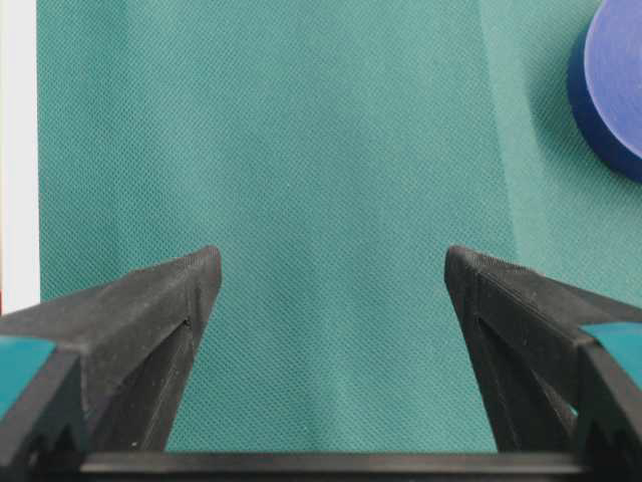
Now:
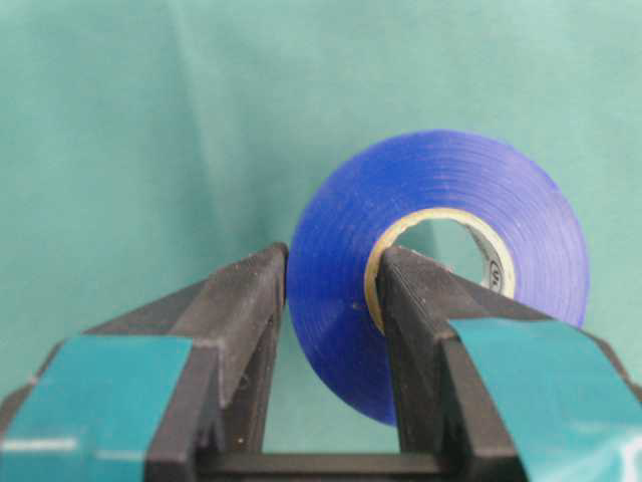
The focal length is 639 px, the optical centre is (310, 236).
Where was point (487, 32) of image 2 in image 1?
out of view
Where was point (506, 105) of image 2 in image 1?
out of view
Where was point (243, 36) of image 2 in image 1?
out of view
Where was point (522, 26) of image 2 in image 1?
out of view
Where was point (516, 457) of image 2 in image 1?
on the gripper
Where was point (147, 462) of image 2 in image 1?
on the gripper
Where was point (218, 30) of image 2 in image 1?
out of view
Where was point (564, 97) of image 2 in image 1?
out of view
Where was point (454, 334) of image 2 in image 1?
on the gripper
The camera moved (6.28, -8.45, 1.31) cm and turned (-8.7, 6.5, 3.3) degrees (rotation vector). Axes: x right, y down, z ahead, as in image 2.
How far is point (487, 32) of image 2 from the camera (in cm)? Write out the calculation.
Match in image 1: out of view, so can't triangulate
Depth by eye ≈ 20.5 cm
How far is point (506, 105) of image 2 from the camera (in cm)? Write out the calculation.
Match in image 1: out of view, so can't triangulate
Depth by eye ≈ 20.5 cm
